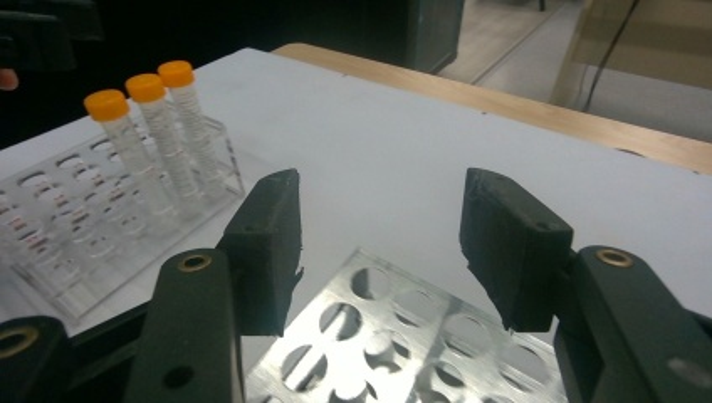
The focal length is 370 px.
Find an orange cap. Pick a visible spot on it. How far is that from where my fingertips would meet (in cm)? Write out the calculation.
Where the fingertips would meet: pixel (384, 229), depth ≈ 11.2 cm
Orange cap: pixel (104, 104), depth ≈ 20.9 cm
Forward = object depth − fingertip depth = 20.9 − 11.2 = 9.7 cm
Right of the fingertips ≈ -15.4 cm
Down from the fingertips ≈ -6.5 cm
Straight-line distance = √(forward² + right² + down²) = √(9.7² + (-15.4)² + (-6.5)²) = 19.3 cm
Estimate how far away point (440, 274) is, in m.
0.259
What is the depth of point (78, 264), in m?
0.226
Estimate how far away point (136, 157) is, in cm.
23.7
